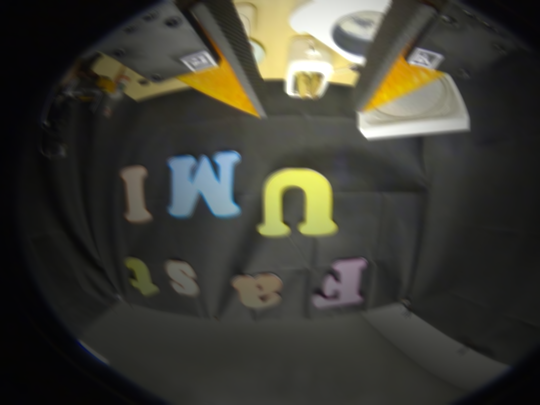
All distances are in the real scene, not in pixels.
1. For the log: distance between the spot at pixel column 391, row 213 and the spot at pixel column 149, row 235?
49.4 inches or so.
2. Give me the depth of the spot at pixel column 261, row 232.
Somewhere near 35.2 inches.
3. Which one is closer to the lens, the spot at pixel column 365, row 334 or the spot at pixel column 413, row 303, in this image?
The spot at pixel column 413, row 303 is closer.
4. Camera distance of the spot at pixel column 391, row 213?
33.7 inches from the camera.
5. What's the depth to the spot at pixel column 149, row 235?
The depth is 34.6 inches.
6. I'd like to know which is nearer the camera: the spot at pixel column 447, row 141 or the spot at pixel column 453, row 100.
The spot at pixel column 453, row 100 is nearer the lens.
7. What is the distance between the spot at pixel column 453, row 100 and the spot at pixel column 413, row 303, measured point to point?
Best guess: 52.3 inches.
